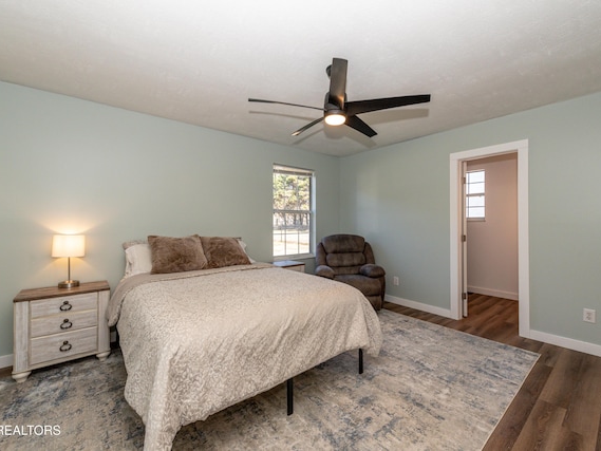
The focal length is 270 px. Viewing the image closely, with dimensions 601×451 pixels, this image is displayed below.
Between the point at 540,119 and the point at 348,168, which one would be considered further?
the point at 348,168

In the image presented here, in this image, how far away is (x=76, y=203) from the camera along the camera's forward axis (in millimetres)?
2743

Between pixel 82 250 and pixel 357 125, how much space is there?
273cm

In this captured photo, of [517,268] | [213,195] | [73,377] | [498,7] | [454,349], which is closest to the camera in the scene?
[498,7]

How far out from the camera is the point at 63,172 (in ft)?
8.81

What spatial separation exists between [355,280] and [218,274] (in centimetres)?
196

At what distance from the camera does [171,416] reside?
4.24 feet

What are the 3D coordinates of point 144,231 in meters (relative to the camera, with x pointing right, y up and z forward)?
(-1.79, -0.07, 3.13)

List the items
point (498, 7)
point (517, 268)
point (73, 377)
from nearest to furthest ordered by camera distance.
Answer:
point (498, 7), point (73, 377), point (517, 268)

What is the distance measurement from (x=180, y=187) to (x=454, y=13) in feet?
10.1

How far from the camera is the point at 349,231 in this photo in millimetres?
5084

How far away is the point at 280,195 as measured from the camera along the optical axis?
4.45 m

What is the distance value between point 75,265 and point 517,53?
4.24 m

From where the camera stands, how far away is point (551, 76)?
7.44 feet

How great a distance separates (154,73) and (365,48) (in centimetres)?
171

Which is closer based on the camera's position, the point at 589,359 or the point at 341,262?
the point at 589,359

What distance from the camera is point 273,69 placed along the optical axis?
7.13ft

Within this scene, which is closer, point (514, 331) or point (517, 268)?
point (514, 331)

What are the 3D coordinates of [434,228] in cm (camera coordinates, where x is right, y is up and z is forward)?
(192, -4, 385)

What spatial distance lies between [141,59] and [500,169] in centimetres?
521

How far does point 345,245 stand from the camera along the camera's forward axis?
4391 mm

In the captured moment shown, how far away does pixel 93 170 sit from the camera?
2.83 meters

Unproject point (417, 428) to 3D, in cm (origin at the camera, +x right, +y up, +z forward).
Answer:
(74, -127, 169)
